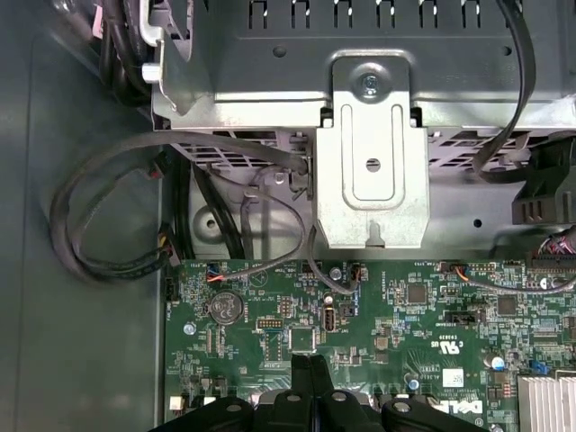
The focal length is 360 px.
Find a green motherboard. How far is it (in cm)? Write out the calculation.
Position in the image: (417, 332)
Edges: (368, 394), (373, 261)
Span in pixels = √((373 - 368)² + (394 - 261)²) = 133 px
Real span ≈ 8.5 cm
Depth = focal length · real span / span in pixels = 360 · 8.5 / 133 = 23.0 cm
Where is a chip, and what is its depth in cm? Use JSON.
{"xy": [417, 292], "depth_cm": 22.9}
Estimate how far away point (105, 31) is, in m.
0.138
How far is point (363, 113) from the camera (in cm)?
15.4
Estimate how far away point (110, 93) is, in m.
0.166
